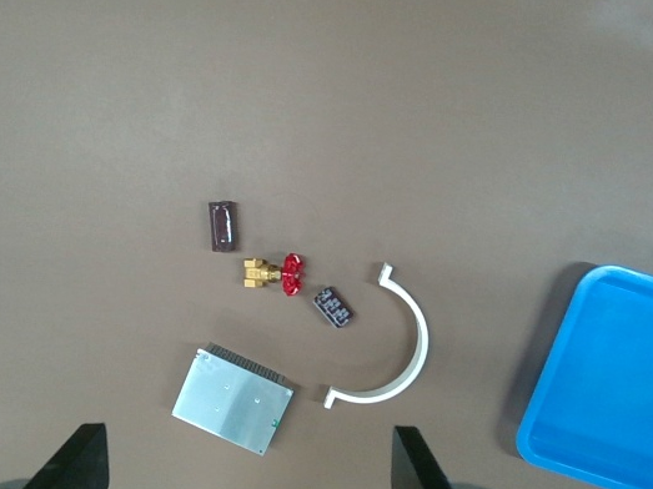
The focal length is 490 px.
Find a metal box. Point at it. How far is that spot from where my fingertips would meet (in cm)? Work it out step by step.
Where the fingertips would meet: at (249, 452), depth ≈ 16.4 cm
Metal box: at (232, 402), depth ≈ 61.2 cm
Forward = object depth - fingertip depth = 61.2 - 16.4 = 44.8 cm
Right of the fingertips ≈ -4.9 cm
Down from the fingertips ≈ 10.6 cm
Distance = √(forward² + right² + down²) = √(44.8² + (-4.9)² + 10.6²) = 46.3 cm
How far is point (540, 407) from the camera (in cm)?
58.4
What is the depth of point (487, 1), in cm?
55.9
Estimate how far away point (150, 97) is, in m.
0.606
